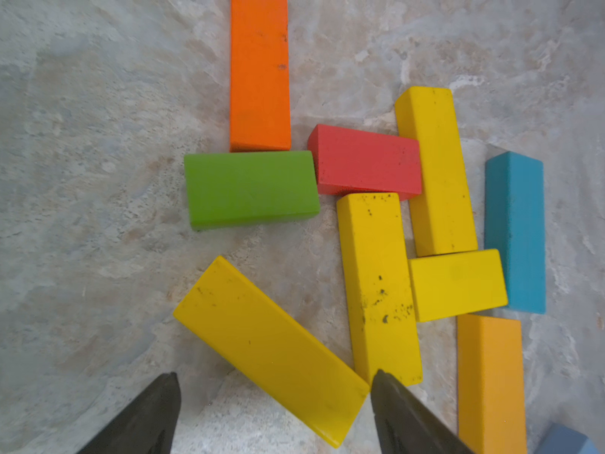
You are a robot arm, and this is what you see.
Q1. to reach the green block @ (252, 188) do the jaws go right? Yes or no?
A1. no

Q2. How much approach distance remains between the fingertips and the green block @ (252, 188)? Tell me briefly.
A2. Looks like 4.7 centimetres.

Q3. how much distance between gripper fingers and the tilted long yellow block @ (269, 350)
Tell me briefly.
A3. My estimate: 1.2 centimetres.

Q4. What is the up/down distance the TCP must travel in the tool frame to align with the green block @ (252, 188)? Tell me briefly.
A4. Just 5.6 centimetres up.

